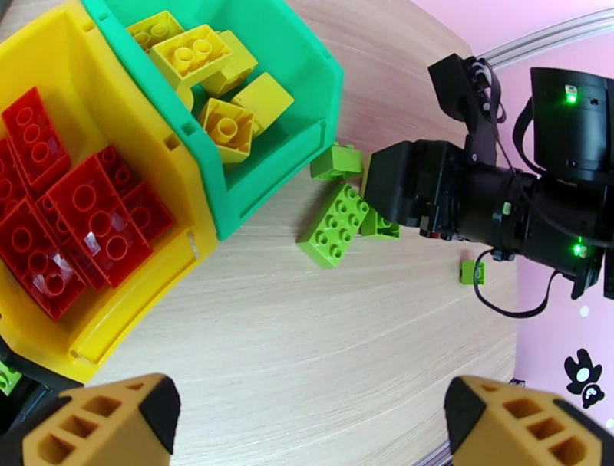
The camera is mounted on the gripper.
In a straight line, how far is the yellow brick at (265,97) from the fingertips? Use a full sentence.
The Euclidean distance from the gripper fingertips to the yellow brick at (265,97) is 19.0 centimetres.
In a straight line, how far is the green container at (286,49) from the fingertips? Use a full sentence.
The Euclidean distance from the gripper fingertips to the green container at (286,49) is 20.8 centimetres.
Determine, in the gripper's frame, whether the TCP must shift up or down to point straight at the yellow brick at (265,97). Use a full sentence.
In the end effector's frame, the vertical direction toward the yellow brick at (265,97) is up.
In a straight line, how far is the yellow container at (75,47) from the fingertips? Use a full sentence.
The Euclidean distance from the gripper fingertips to the yellow container at (75,47) is 21.3 centimetres.
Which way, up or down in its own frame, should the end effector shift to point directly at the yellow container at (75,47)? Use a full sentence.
For pointing at the yellow container at (75,47), the required vertical shift in the gripper's frame is up.
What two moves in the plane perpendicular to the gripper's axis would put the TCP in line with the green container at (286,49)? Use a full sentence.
The in-plane displacement from the gripper axis to the green container at (286,49) amounts to 1.8 centimetres to the left and 11.1 centimetres up.
